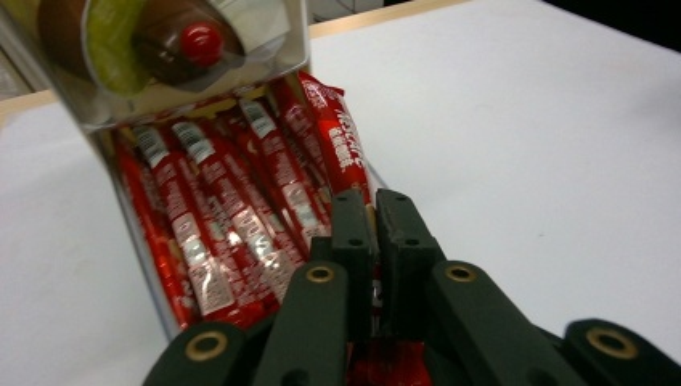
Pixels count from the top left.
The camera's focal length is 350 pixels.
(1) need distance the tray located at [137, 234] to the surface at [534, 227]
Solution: 25.0 centimetres.
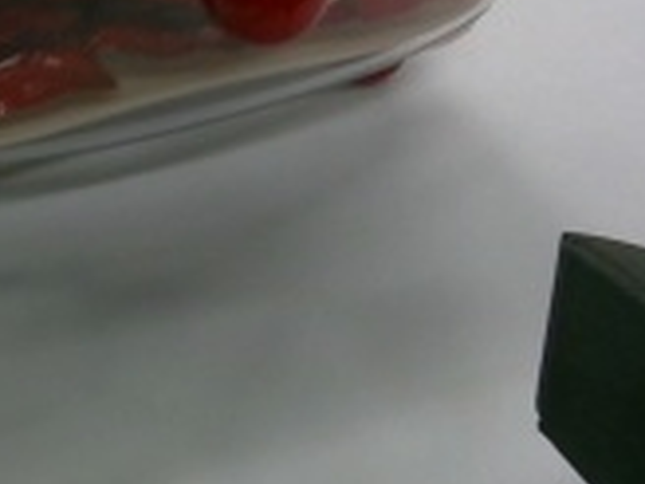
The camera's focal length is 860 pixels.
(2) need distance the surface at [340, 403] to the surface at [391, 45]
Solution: 6.5 centimetres.
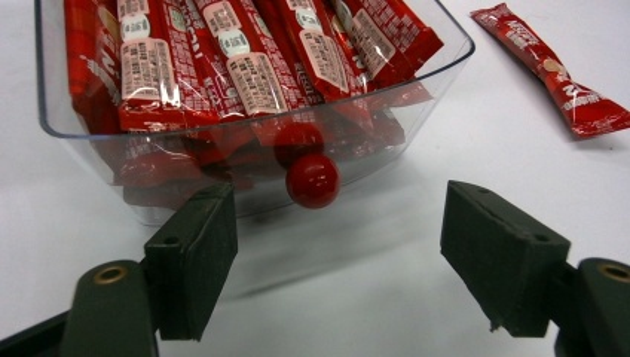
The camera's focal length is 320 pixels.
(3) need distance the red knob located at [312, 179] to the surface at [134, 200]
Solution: 5.5 centimetres.
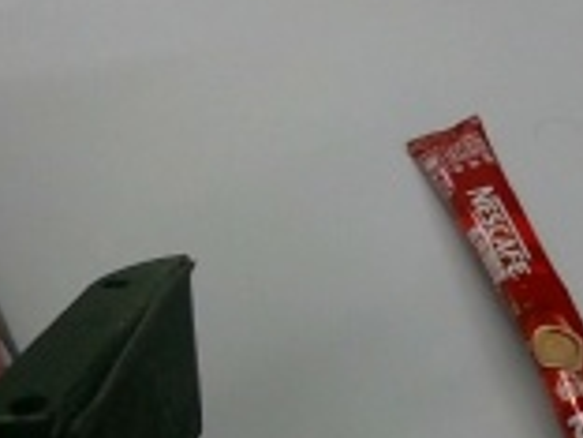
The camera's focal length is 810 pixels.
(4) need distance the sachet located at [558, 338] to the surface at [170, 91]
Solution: 16.9 centimetres.
